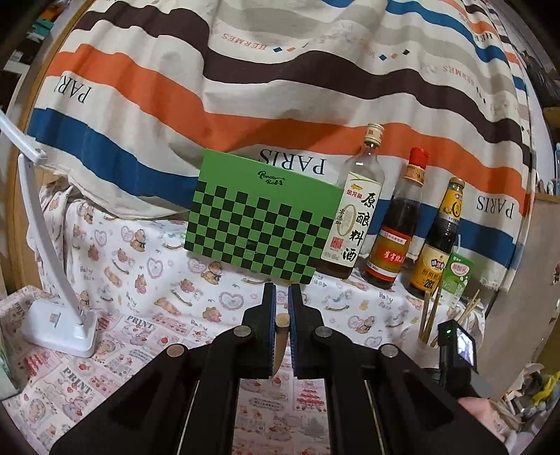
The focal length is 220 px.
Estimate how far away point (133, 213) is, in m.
0.292
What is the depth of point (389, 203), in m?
0.337
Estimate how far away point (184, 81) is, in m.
0.239
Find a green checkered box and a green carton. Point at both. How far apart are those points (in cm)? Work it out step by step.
Green checkered box: pixel (260, 217), depth ≈ 25.5 cm
Green carton: pixel (457, 276), depth ≈ 33.0 cm
Gap in the image plane ≈ 41.1 cm
Depth gap = 33.0 - 25.5 = 7.5 cm
Distance = √(gap in the image plane² + depth gap²) = √(41.1² + 7.5²) = 41.8 cm
